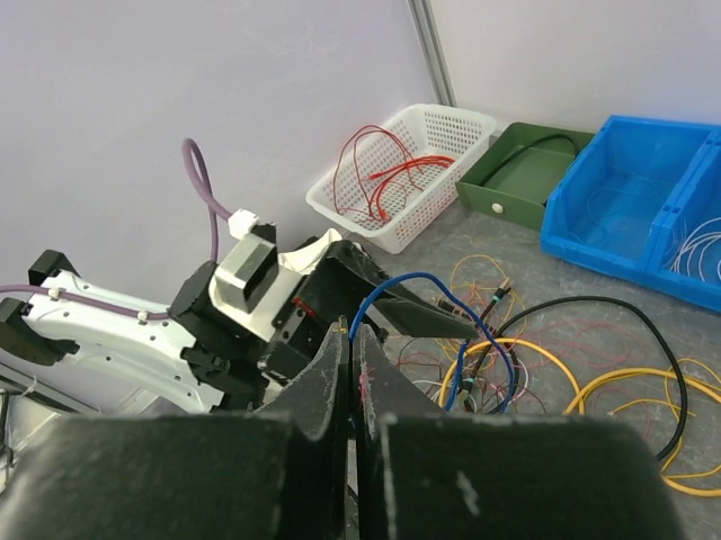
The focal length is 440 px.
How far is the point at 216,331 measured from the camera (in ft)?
1.205

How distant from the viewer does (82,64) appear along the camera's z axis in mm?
628

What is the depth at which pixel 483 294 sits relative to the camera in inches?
28.55

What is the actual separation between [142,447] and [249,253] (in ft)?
0.842

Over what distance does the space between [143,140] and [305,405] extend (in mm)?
761

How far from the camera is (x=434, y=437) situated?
0.109 feet

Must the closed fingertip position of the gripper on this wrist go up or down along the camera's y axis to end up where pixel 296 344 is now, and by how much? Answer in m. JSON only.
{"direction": "down", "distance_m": 0.030}

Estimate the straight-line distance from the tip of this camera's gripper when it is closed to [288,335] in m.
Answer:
0.164

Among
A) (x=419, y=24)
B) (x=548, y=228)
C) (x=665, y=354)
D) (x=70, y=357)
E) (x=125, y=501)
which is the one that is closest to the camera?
(x=125, y=501)

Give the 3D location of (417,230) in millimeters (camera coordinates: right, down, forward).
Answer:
(113, -79, 847)

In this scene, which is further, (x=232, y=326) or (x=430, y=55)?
(x=430, y=55)

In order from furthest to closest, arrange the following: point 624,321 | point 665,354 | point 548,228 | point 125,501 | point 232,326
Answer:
point 548,228 → point 624,321 → point 665,354 → point 232,326 → point 125,501

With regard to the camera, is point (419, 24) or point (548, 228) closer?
point (548, 228)

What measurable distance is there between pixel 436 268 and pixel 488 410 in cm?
27.9

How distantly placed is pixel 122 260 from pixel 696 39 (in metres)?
0.941

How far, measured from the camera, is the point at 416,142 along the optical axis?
1020 mm

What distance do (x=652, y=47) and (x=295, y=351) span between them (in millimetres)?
690

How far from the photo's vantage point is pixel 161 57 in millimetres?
680

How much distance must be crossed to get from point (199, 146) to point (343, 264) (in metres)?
0.564

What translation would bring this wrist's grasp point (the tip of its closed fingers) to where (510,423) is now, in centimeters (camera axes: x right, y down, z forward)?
(1.4, -0.9, -11.5)

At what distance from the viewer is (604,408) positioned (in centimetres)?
54.9

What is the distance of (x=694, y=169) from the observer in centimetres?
58.3

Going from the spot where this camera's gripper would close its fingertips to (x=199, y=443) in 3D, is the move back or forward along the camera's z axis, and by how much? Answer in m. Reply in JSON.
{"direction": "back", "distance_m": 0.116}

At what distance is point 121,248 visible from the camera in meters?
0.770

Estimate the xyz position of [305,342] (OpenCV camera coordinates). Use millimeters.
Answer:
(-37, 50, 310)

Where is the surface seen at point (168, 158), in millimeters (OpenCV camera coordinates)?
(-325, -194, 750)

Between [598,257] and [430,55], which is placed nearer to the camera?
[598,257]
